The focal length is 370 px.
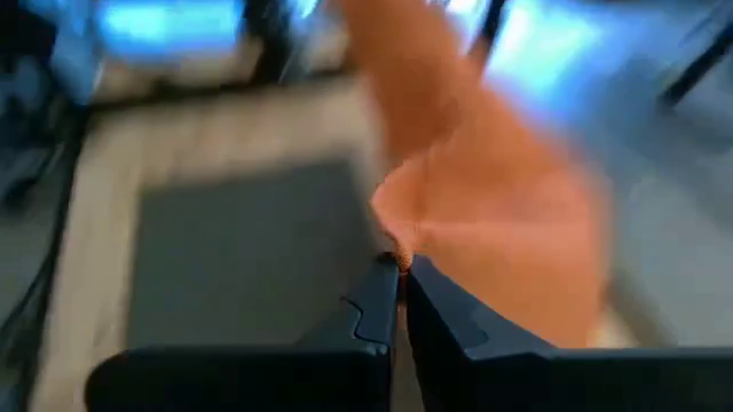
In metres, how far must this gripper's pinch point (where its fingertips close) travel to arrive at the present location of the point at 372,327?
0.047

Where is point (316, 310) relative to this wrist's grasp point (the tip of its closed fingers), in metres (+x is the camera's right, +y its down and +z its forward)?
(-0.072, 0.108, 0.350)

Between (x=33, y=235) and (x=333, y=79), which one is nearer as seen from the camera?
(x=33, y=235)

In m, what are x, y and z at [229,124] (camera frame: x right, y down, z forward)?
(-0.231, -0.141, 0.626)

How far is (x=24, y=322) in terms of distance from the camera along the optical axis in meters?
0.434

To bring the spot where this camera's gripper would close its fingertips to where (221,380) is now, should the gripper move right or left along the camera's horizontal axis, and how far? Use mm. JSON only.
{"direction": "left", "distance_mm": 24}

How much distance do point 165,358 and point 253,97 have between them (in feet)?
2.257

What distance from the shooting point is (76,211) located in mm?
526

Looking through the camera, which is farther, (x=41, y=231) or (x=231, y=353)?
(x=41, y=231)

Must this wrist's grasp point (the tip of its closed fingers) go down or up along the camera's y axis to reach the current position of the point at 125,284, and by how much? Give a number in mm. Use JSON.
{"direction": "down", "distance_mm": 79}

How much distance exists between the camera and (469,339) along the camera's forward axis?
0.198ft

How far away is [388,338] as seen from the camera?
2.40 inches

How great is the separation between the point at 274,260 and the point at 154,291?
0.152 meters

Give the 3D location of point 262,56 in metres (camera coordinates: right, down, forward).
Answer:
(-0.197, -0.288, 0.706)

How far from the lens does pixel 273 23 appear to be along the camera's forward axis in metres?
0.669

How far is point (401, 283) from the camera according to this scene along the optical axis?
3.53 inches

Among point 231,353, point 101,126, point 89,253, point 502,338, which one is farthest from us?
point 101,126

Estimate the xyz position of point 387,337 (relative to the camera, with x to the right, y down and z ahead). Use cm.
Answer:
(0.3, 2.1, 6.1)

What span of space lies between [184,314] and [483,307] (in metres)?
0.467

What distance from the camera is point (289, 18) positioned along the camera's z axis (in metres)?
0.661

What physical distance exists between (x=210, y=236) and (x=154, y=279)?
0.284ft

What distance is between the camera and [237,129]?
2.030 ft

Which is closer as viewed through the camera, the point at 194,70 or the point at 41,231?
the point at 41,231

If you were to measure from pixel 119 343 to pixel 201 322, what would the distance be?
92 mm

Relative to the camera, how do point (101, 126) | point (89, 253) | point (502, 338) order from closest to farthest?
1. point (502, 338)
2. point (89, 253)
3. point (101, 126)

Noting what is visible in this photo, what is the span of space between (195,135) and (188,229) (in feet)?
0.587

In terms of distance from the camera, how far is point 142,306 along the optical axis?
45.6 centimetres
